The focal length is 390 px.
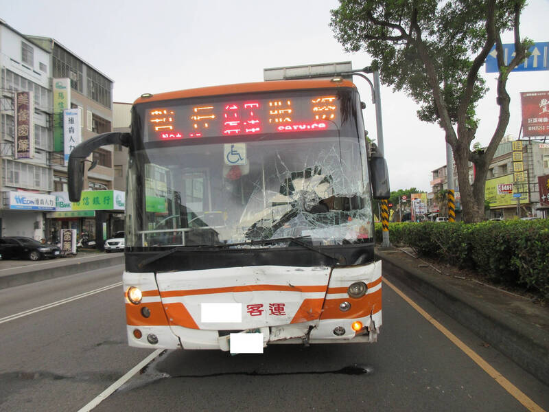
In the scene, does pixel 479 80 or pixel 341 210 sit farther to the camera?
pixel 479 80

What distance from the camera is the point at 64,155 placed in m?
29.0

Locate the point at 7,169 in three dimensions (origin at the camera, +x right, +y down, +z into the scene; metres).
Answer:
(-18.23, -2.50, 26.34)

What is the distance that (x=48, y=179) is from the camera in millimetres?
30547

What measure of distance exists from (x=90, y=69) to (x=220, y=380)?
132 ft

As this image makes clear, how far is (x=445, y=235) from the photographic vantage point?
9.40 metres

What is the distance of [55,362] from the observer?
448 cm

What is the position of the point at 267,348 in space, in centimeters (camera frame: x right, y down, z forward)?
(-8, 173, 468)

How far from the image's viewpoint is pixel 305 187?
3660 mm

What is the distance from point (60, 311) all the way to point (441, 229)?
28.9ft

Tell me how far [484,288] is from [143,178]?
6.08m

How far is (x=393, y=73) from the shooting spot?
40.3ft

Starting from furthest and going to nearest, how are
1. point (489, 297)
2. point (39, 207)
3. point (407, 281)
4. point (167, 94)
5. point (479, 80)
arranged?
point (39, 207), point (479, 80), point (407, 281), point (489, 297), point (167, 94)

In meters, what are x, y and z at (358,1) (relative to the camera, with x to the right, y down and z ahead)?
(2.23, -5.41, 10.24)

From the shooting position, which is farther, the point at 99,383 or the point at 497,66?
the point at 497,66

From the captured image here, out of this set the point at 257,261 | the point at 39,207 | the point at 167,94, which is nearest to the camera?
the point at 257,261

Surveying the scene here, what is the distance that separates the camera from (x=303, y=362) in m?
4.14

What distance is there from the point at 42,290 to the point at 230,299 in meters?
10.1

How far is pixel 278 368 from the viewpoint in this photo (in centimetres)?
401

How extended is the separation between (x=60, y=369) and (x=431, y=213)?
238 ft

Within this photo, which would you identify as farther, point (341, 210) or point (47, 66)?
point (47, 66)

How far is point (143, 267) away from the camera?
11.4 ft

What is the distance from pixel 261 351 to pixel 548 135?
14.3 metres
